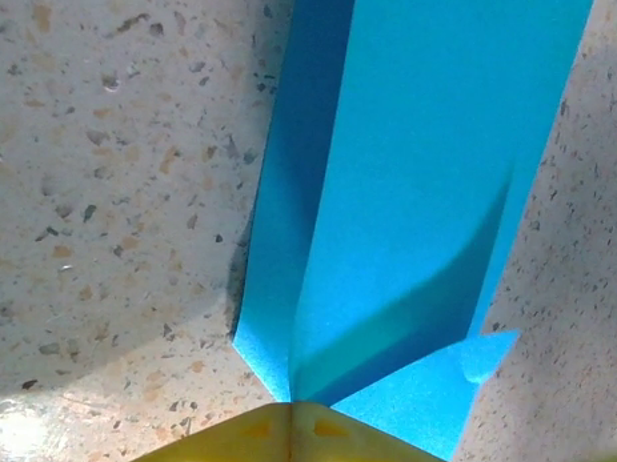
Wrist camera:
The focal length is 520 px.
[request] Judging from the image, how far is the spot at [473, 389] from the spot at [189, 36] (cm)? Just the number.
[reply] 14.9
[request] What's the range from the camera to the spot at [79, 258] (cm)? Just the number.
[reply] 8.5
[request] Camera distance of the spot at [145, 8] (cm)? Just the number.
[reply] 8.0
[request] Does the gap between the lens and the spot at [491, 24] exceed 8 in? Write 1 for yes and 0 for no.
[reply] 0
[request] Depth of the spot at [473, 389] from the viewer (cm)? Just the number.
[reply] 17.9
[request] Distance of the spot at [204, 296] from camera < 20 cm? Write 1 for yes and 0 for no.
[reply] 1
